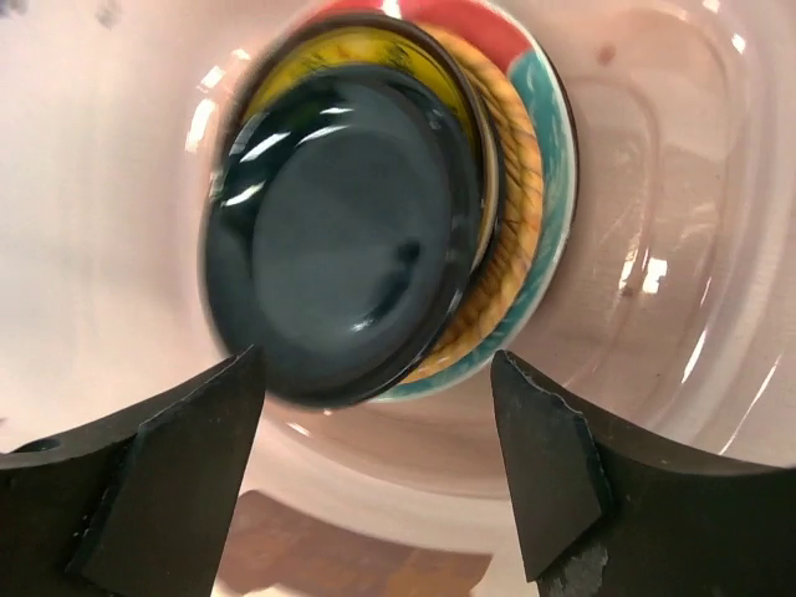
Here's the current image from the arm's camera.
State the lateral offset of the woven tan plate at 488,301 with respect to the gripper tips. Roughly is fine. Say it as you would aloud.
Answer: right by forty-five millimetres
What is the forward (approach-axis) distance from the jaw tips to the woven tan plate at 488,301? Roughly is fine. Say it as you would aloud.
Answer: fifty-six millimetres
